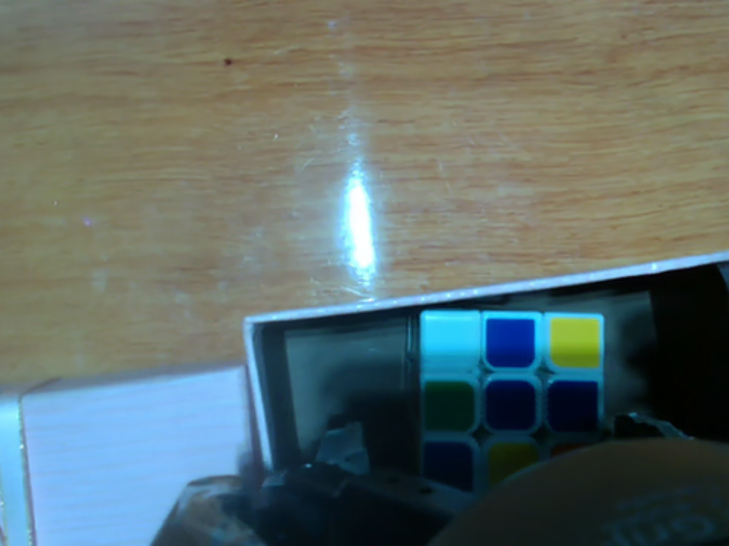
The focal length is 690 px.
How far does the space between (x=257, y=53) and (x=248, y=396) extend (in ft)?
0.433

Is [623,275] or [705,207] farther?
[705,207]

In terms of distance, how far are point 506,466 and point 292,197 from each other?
0.418 ft

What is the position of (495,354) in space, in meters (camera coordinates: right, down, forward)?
(0.039, 0.024, 0.204)

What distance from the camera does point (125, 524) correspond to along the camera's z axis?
0.745 feet

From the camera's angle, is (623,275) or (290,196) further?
(290,196)

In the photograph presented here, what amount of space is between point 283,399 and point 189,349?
0.163ft

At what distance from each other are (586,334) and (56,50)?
0.221 m

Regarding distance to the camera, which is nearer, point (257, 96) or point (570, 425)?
point (570, 425)

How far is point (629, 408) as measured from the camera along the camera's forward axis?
26.1cm

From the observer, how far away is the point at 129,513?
0.746ft

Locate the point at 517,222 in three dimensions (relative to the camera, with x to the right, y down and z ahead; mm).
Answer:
(59, -20, 266)

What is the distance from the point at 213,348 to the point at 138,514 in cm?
6.4

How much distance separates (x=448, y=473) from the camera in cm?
20.3

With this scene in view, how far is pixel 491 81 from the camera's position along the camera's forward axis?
268 mm

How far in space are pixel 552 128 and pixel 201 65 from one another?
0.453ft

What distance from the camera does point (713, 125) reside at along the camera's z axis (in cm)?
26.8

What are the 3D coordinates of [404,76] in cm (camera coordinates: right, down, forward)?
(1.6, -7.6, 26.8)

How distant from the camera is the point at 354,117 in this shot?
267 mm

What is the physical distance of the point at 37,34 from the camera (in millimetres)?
267

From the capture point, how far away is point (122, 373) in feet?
0.833
